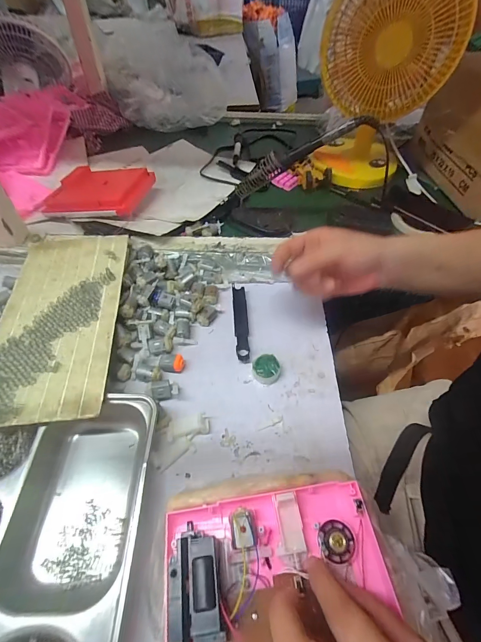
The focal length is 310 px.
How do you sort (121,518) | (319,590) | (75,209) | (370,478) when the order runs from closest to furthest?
(319,590) → (121,518) → (370,478) → (75,209)

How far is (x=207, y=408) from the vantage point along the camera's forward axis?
0.350 m

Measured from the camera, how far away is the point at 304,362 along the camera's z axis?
38.6 centimetres

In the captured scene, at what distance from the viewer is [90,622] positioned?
22.3 cm

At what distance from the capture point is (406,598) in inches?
8.98

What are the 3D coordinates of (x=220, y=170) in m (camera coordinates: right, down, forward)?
(-0.040, -0.309, 0.636)

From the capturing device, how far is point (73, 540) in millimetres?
272

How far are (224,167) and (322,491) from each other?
0.605 meters

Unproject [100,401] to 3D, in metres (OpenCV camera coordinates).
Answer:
(-0.137, 0.079, 0.305)

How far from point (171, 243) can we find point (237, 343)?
0.677ft

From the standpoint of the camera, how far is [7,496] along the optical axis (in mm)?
268

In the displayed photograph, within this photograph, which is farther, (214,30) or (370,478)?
(214,30)

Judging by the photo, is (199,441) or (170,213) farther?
(170,213)

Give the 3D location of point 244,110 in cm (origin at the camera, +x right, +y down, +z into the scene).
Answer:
(1.2, -59.3, 87.5)

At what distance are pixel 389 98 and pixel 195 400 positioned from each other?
1.972ft

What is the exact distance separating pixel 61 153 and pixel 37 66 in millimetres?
362

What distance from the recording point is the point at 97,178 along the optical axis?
554mm

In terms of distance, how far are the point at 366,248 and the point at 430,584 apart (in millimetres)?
296

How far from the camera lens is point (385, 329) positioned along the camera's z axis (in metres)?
0.788

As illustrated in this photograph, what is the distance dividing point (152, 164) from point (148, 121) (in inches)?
7.00

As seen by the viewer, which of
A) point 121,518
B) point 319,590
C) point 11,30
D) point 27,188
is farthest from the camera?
point 11,30

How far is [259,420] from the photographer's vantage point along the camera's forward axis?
34.2 centimetres

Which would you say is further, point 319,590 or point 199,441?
point 199,441
